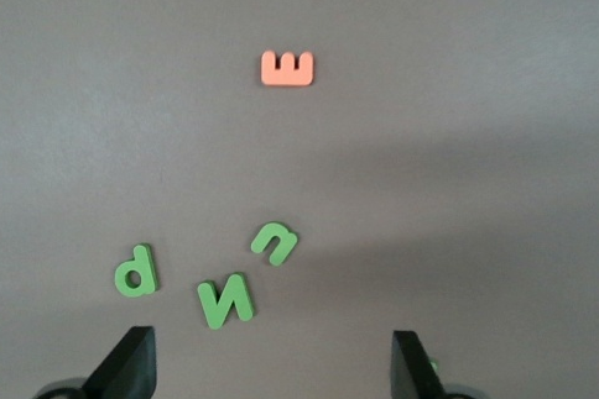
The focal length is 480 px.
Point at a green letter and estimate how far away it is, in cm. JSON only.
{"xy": [234, 293], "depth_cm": 30.9}
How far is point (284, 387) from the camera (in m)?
0.322
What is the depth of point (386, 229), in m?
0.317
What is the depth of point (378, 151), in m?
0.313
